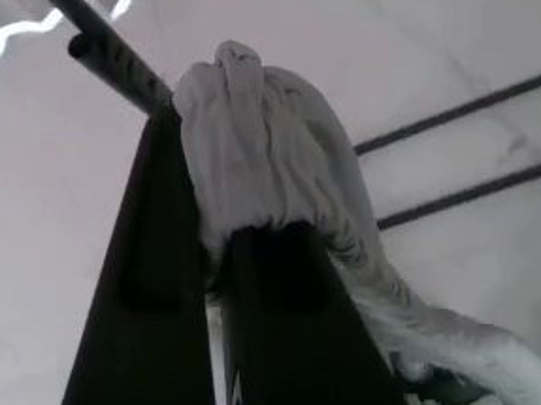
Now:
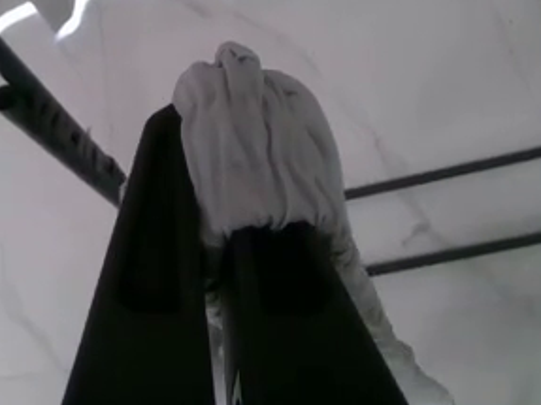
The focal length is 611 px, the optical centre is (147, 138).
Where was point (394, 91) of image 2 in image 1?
[465, 8]
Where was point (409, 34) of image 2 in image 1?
out of view
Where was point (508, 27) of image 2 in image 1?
out of view
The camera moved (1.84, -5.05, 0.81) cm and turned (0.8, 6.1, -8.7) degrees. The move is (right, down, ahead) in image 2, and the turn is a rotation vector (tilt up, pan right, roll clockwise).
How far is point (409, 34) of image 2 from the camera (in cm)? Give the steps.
Match in image 1: out of view, so can't triangulate
Depth by eye ≈ 122.9 cm
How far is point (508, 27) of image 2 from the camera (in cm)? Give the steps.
Match in image 1: out of view, so can't triangulate
Depth by eye ≈ 117.5 cm
